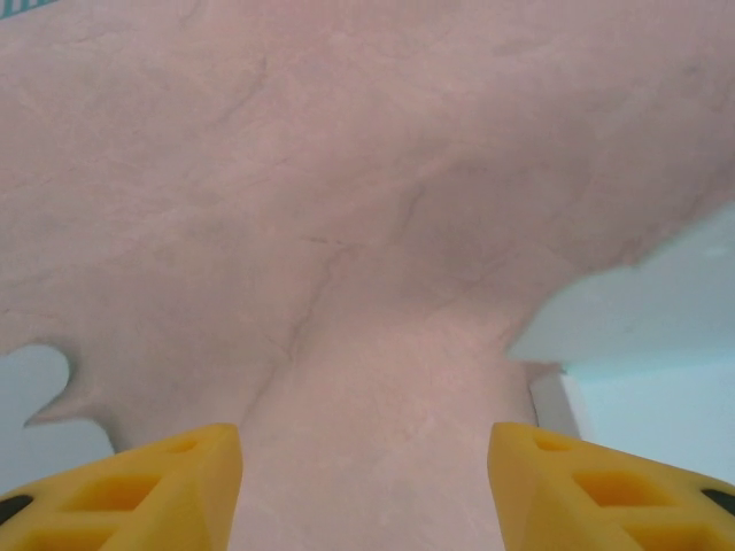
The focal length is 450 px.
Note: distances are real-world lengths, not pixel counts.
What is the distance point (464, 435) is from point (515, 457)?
15.4 centimetres

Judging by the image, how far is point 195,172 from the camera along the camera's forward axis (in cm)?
27.4

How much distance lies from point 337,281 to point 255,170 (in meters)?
0.088

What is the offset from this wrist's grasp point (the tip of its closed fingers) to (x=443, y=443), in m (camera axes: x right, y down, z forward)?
(0.040, 0.047, 0.130)

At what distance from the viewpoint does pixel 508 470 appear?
83 mm

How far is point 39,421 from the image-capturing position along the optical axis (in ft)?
0.739

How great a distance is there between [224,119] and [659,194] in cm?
27.2

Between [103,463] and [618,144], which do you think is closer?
[103,463]

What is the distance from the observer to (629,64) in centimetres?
30.2

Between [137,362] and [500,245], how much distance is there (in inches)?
8.20

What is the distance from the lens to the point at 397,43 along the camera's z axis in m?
0.308

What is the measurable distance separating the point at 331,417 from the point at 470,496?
77mm

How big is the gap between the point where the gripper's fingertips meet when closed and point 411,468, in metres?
0.141

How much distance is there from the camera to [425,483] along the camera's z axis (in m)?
0.216

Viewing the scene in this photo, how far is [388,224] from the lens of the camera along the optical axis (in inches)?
10.32

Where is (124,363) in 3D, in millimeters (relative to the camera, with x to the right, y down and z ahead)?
(-124, 45, 235)

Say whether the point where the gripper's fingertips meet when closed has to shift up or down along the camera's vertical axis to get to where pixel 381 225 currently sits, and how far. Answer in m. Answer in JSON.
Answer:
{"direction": "up", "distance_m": 0.065}

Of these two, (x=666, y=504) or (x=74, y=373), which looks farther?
(x=74, y=373)

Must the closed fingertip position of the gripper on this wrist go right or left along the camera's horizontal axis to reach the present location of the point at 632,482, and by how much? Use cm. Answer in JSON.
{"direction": "right", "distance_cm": 4.1}

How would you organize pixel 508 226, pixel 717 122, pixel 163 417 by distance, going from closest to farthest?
1. pixel 163 417
2. pixel 508 226
3. pixel 717 122

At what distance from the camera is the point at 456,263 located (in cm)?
25.4

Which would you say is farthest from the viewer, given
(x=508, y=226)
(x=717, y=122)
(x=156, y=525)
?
(x=717, y=122)

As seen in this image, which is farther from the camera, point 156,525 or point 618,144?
point 618,144

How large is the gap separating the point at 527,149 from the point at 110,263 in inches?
10.12

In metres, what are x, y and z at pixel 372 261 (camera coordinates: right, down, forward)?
(0.007, -0.009, 0.255)

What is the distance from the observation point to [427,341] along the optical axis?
0.240m

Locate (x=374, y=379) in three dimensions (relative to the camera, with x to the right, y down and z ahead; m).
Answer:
(0.007, 0.053, 0.233)
